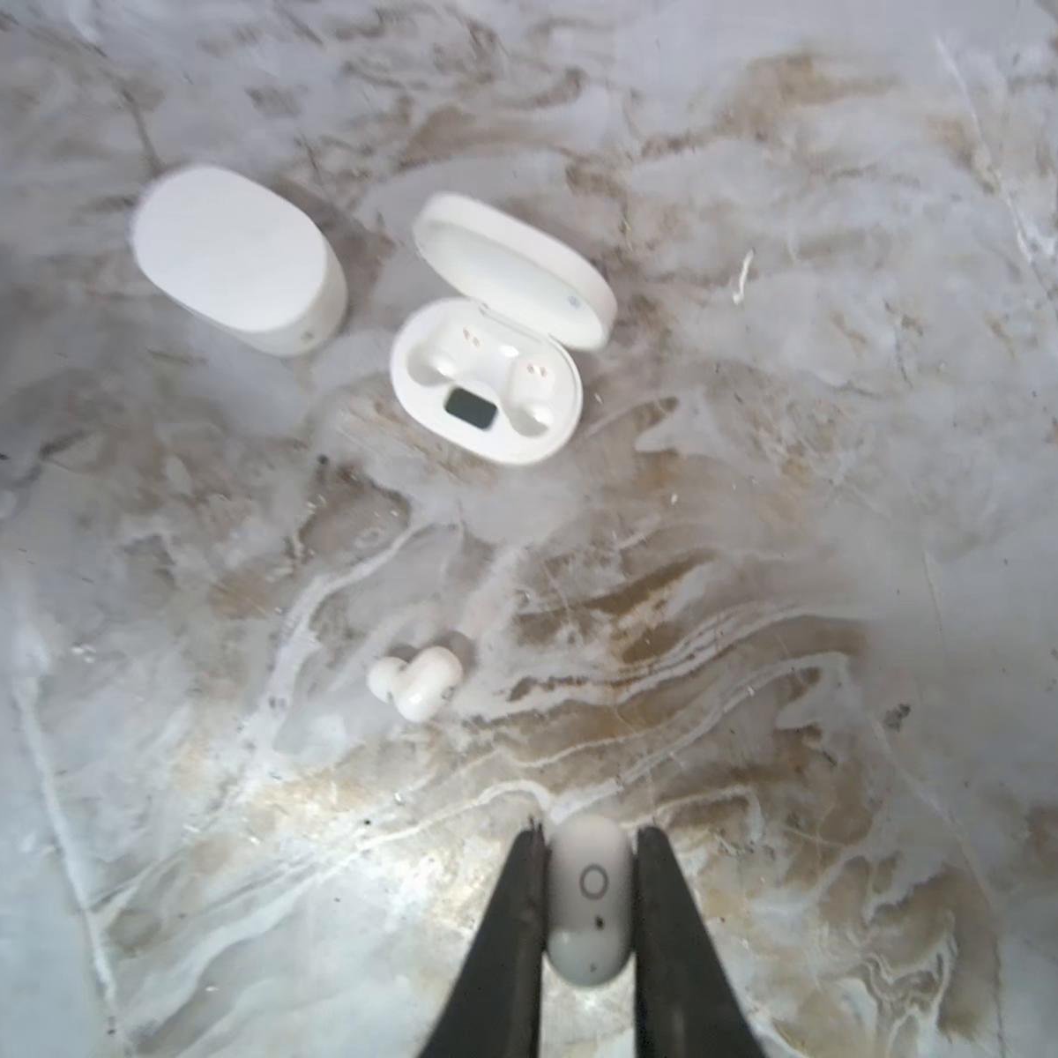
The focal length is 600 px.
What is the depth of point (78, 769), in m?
0.18
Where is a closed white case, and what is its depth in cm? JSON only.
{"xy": [237, 257], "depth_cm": 17.4}
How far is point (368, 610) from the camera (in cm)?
18.7
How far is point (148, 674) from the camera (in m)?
0.18
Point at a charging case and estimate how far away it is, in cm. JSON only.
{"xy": [485, 385], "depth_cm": 17.9}
